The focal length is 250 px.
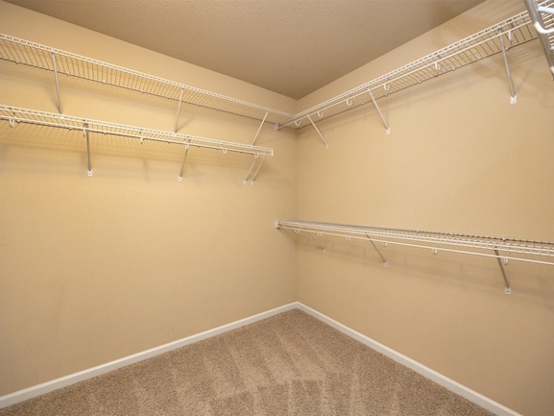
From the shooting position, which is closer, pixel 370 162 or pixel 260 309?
pixel 370 162

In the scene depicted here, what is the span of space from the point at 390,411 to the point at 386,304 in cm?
66

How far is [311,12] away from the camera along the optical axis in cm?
144

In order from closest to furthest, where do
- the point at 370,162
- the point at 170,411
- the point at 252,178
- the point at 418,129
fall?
the point at 170,411, the point at 418,129, the point at 370,162, the point at 252,178

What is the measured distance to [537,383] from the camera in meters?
1.20

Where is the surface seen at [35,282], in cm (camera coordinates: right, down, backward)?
(-142, 44, -147)

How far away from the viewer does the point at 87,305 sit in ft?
5.30

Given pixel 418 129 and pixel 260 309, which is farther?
pixel 260 309

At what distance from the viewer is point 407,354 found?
171 centimetres

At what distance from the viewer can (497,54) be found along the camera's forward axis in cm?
131

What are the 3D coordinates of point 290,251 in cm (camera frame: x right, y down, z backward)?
(14, 45, -258)

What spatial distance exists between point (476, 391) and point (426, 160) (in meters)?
1.36

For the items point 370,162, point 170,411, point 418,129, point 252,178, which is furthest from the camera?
point 252,178

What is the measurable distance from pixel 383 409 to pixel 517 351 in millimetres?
753

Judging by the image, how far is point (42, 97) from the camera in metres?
1.50

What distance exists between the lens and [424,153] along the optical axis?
1605mm

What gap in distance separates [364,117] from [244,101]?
39.9 inches

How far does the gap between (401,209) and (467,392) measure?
1116 mm

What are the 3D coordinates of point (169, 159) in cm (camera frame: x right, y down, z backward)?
(-82, -36, -189)

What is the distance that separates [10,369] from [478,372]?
264 cm

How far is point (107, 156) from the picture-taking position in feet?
5.46

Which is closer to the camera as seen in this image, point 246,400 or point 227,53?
point 246,400

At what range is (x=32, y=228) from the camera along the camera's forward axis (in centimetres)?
147
